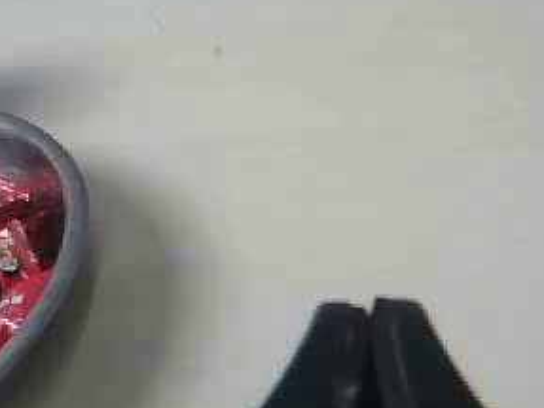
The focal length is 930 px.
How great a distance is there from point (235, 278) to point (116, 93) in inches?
6.37

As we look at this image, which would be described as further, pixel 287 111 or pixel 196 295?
pixel 287 111

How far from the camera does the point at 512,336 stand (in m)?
0.340

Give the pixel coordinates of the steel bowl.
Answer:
(57, 253)

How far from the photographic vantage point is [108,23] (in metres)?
0.567

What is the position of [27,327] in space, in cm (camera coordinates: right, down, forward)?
(-8.0, 4.0, 32.9)

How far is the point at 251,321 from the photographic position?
1.203 ft

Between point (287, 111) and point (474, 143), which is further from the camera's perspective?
point (287, 111)

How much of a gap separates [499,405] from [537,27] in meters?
0.256

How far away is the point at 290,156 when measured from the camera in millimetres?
442

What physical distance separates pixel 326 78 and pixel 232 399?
0.204 metres

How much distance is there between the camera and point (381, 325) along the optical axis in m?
0.108

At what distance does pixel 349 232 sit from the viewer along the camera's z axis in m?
0.397

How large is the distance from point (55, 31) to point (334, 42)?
0.170 m

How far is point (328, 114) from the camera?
0.463m

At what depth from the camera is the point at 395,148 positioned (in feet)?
1.431

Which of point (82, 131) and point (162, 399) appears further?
point (82, 131)

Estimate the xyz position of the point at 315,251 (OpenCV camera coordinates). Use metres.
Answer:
(0.018, 0.020, 0.391)
